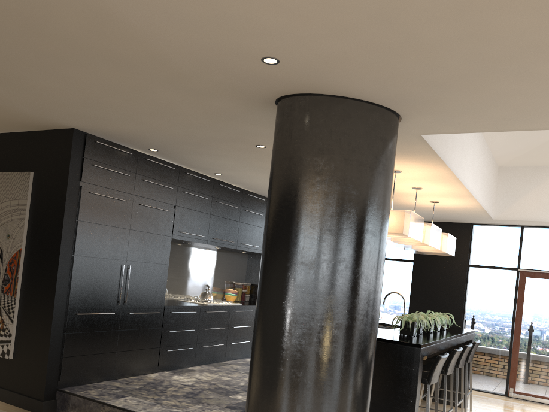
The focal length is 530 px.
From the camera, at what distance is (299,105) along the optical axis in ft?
11.7

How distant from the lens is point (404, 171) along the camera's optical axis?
5530 mm

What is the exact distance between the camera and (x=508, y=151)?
7.62 meters

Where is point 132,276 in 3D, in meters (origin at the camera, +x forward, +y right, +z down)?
(5.76, -1.57, 0.78)

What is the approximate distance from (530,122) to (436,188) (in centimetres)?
265

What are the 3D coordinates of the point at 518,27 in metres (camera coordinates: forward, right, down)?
(2.44, 1.07, -0.78)

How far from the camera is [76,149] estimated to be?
5136 millimetres

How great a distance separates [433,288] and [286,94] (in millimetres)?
6334

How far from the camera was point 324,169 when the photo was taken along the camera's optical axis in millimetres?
3467

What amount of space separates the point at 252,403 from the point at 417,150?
102 inches

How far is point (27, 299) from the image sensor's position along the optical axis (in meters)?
5.09

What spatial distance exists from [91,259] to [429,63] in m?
3.78

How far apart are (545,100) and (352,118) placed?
1.13 metres

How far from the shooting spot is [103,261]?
540cm

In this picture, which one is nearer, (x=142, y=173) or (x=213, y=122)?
(x=213, y=122)

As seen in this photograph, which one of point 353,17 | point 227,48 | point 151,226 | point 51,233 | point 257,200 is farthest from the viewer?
point 257,200

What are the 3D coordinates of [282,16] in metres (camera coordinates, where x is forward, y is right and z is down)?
(2.56, 0.04, -0.87)

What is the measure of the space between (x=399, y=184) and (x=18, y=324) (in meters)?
4.36

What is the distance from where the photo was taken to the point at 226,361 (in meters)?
7.44

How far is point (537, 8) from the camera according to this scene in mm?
2280

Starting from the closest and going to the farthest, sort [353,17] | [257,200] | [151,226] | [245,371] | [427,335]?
[353,17]
[427,335]
[151,226]
[245,371]
[257,200]

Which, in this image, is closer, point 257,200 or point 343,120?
point 343,120

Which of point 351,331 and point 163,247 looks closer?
point 351,331
